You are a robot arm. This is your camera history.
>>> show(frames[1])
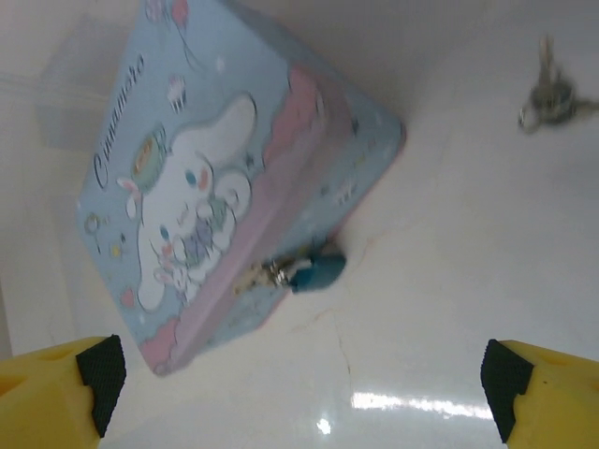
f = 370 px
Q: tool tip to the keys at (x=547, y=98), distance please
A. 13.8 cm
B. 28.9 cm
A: A
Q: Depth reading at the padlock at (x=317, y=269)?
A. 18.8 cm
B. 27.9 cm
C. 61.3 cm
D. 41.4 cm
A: A
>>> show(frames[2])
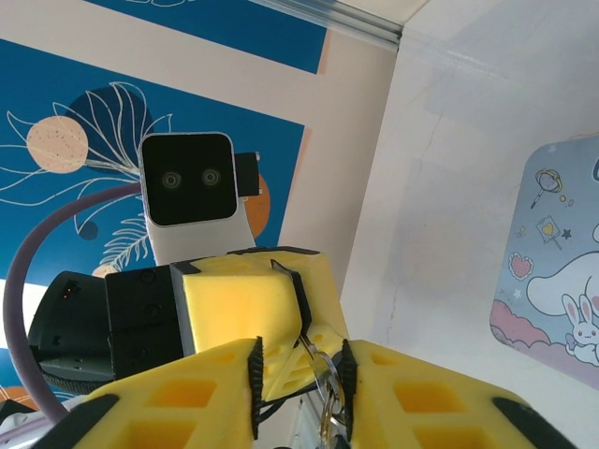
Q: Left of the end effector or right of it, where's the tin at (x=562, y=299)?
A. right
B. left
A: A
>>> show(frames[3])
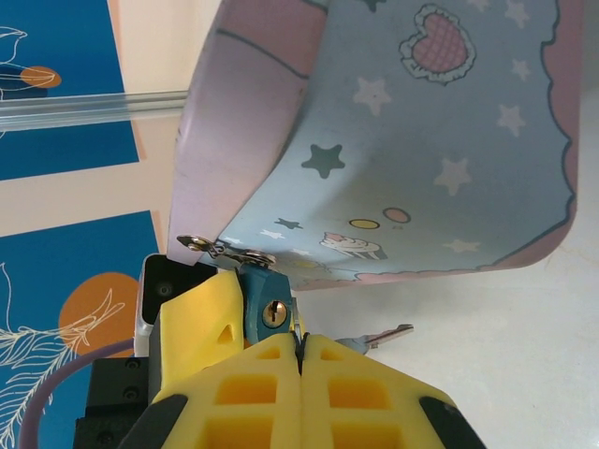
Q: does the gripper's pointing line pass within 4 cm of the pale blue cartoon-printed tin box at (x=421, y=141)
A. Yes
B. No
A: B
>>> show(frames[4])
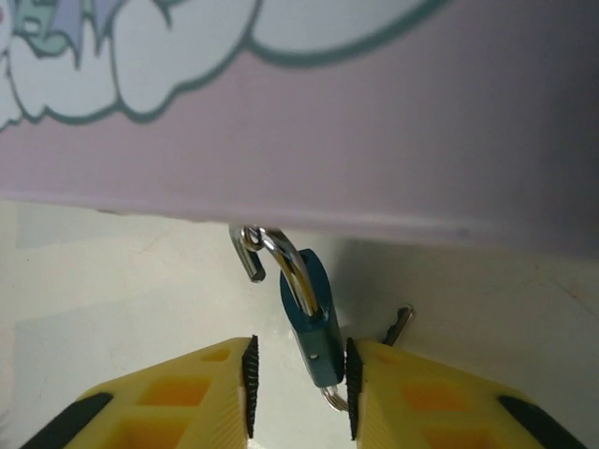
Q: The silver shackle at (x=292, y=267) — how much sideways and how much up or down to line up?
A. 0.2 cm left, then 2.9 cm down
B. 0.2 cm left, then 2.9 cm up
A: B
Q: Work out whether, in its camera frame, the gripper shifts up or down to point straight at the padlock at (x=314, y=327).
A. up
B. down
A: A
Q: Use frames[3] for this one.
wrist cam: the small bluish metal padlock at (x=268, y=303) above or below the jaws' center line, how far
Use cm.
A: 0.1 cm up
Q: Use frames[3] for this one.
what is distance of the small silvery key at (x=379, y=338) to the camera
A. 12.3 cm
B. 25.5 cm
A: B
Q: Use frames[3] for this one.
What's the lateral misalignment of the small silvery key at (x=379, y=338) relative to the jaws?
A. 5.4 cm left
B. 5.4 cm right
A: B
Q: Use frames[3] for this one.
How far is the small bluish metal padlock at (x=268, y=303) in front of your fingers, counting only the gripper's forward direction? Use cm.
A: 2.0 cm
